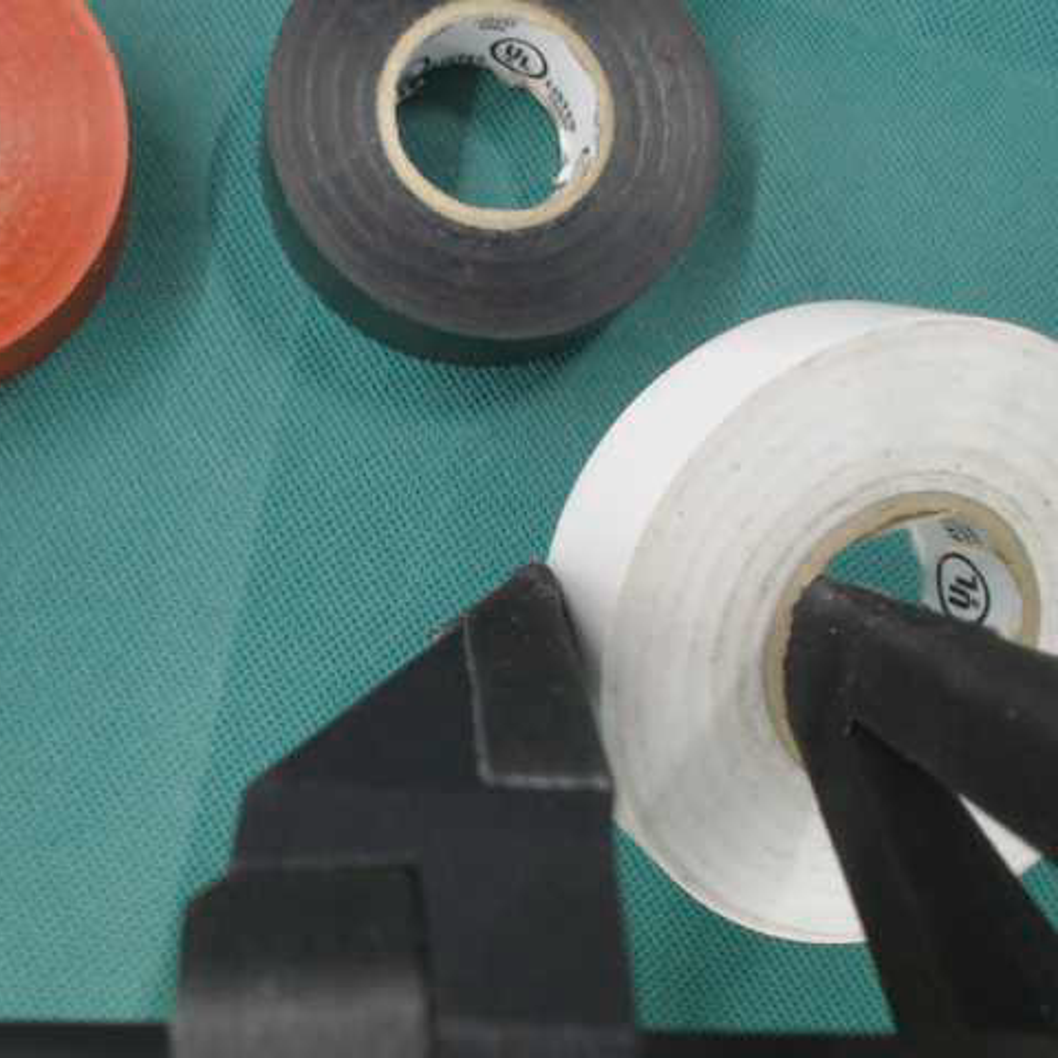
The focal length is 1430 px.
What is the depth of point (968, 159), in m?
0.247
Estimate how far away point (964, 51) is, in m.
0.250
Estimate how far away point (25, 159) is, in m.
0.207
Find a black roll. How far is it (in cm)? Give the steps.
Position in the image: (444, 276)
Edge pixels: (267, 181), (715, 181)
Apparent size = 715 - 267 = 448 px
Actual size ≈ 6.9 cm
Distance = focal length · actual size / apparent size = 1430 · 6.9 / 448 = 22.0 cm
